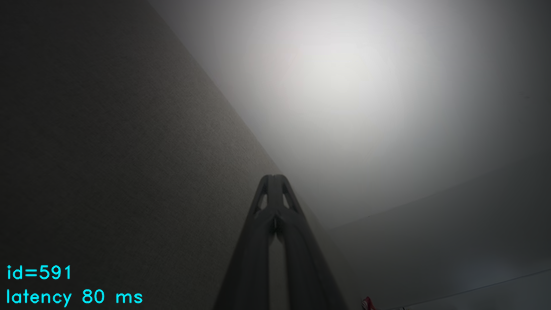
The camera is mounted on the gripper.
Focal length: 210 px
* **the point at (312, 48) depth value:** 502 mm
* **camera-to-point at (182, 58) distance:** 347 mm
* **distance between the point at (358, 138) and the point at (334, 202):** 290 mm
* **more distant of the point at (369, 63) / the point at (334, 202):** the point at (334, 202)
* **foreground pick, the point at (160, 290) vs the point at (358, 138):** the point at (160, 290)
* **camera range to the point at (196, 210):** 214 mm
